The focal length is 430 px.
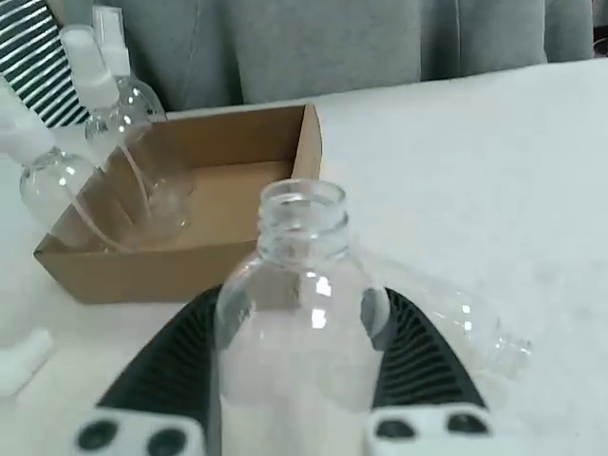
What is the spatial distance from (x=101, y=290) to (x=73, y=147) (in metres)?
0.249

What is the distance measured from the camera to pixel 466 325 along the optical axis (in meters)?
0.224

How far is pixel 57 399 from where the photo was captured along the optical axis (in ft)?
0.753

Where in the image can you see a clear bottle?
[301, 228]

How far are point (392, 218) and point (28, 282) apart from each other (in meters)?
0.258

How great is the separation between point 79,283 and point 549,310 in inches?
10.50

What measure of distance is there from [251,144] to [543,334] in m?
0.248

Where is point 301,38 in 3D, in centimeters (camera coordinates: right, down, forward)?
(-1.0, -18.4, 41.6)

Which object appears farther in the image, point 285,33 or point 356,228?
point 285,33

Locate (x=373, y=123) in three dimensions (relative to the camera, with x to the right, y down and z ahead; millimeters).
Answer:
(56, -95, 390)

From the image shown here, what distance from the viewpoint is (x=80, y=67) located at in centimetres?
23.6

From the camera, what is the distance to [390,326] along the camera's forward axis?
11.3 cm

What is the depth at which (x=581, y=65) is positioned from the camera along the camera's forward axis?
411 millimetres

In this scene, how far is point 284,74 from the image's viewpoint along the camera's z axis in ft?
1.450

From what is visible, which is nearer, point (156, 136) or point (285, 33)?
point (156, 136)

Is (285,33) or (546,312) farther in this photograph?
(285,33)

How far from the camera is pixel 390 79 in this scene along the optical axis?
439 mm

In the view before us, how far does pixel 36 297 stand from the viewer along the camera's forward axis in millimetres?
288
